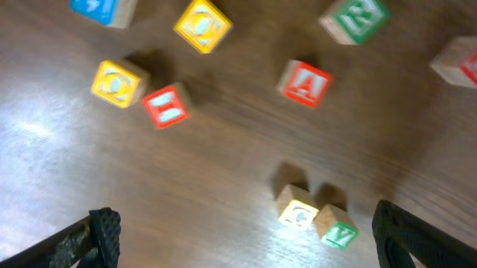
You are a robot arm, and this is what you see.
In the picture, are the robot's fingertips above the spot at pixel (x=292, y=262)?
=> yes
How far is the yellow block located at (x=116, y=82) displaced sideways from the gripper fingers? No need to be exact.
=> 100 mm to the left
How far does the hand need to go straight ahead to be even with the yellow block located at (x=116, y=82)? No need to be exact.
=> approximately 126 mm
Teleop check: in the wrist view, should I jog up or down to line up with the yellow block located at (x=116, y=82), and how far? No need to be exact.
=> 24 mm up
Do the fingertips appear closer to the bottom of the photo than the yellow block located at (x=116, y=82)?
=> yes
